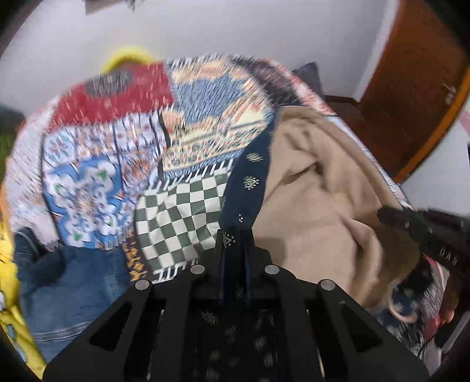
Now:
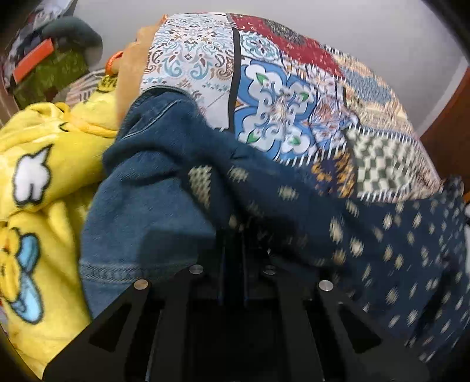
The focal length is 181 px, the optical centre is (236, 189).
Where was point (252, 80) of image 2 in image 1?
[51, 195]
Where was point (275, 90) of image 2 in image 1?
[70, 192]
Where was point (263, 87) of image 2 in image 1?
[62, 195]
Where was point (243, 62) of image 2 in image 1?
[44, 180]
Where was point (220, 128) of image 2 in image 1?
[53, 240]
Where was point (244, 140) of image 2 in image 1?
[73, 239]
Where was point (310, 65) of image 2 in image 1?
[125, 117]
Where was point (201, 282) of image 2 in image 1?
on the gripper
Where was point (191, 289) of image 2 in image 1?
on the gripper
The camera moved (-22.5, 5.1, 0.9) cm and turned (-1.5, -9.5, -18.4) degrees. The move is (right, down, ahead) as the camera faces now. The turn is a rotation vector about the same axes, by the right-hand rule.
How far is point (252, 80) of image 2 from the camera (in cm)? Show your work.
In image 1: (51, 195)
Lens distortion: too large to triangulate
Estimated depth ≈ 17.8 cm
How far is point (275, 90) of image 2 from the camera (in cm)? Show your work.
In image 1: (70, 192)
Lens distortion: too large to triangulate
Estimated depth ≈ 19.1 cm
